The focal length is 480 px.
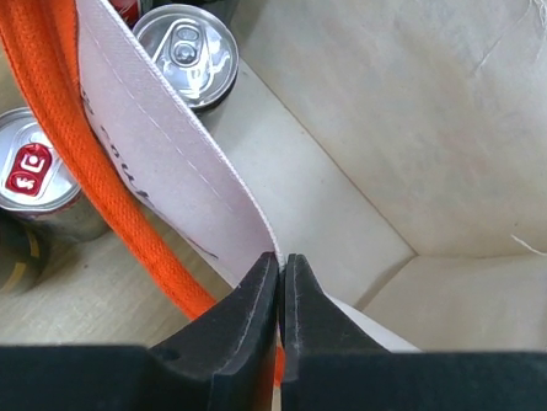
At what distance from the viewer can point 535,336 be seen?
0.18 meters

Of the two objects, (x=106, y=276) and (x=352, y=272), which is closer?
(x=106, y=276)

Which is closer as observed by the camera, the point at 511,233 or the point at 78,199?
the point at 78,199

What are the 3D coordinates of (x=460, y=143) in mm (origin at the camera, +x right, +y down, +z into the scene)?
(112, -37, 281)

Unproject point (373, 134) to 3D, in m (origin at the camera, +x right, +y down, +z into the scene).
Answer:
(0.073, -0.052, 0.348)

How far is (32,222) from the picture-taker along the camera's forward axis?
0.25 m

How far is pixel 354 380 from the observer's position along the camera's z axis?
0.104 feet

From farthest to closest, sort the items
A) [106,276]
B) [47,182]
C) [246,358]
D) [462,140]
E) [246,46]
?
[246,46] → [106,276] → [462,140] → [47,182] → [246,358]

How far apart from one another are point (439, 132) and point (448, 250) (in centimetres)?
10.9

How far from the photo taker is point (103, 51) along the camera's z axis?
0.14 meters

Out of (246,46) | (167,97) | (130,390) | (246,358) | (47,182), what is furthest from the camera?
(246,46)

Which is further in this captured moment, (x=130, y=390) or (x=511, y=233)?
(x=511, y=233)

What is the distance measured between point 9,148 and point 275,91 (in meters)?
0.22

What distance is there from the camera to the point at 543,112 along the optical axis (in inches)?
8.63

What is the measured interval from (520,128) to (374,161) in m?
0.14

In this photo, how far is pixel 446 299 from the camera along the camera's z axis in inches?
10.84

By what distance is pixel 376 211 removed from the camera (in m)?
0.41

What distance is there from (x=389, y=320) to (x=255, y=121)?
190mm

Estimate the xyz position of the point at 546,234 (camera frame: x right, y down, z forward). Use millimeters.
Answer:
(151, 16, 256)

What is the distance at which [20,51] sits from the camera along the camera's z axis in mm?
148

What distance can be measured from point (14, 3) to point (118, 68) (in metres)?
0.03

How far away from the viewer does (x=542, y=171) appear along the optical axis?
23.6 centimetres

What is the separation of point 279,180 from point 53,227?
0.587 ft
